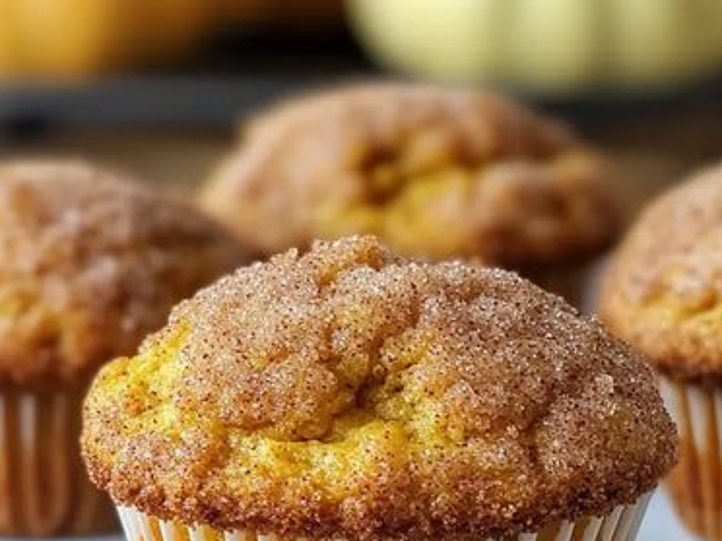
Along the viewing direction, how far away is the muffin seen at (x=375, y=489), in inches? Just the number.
15.3

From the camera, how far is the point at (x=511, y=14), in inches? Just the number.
28.6

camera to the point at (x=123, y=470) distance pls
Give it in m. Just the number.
0.401

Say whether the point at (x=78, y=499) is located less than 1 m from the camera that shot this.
Yes.

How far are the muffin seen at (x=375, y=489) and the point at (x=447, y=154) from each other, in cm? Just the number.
14.4

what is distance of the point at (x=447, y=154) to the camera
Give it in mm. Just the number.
523

